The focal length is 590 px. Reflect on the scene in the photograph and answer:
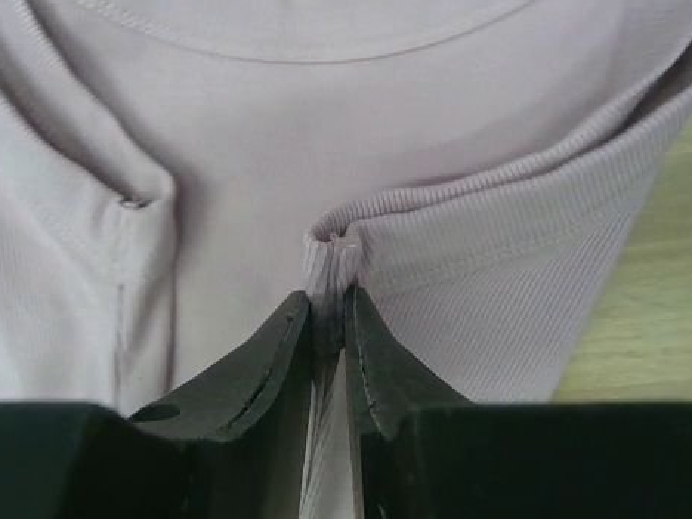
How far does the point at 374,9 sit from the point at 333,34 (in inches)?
0.55

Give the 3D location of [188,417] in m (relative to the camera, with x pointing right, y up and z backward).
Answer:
(-0.019, -0.019, -0.071)

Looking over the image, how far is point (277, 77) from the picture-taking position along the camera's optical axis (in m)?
0.173

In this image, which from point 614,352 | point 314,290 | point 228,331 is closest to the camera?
point 314,290

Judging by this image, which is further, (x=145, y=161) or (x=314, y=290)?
(x=145, y=161)

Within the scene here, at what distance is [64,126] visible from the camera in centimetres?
19.0

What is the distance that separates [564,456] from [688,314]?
157 millimetres

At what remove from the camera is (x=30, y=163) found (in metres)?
0.193

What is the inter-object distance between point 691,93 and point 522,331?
0.252ft

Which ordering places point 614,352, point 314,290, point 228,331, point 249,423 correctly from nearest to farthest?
point 249,423 < point 314,290 < point 614,352 < point 228,331

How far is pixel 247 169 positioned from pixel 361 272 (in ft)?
0.167

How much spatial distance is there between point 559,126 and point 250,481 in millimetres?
133

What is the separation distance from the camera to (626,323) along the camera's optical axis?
169 mm

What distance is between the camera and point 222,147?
0.594ft

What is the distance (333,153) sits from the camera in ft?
0.573

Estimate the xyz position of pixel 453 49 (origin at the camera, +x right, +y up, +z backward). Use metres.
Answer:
(0.030, 0.059, -0.162)

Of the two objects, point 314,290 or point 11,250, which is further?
point 11,250

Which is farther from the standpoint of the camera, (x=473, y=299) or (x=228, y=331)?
(x=228, y=331)

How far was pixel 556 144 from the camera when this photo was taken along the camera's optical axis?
0.502 feet

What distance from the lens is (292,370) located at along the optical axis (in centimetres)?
10.2

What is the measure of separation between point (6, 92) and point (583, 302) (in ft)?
0.640

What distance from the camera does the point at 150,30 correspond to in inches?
6.99

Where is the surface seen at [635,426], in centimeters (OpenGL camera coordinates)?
(1.6, -0.9, -3.3)
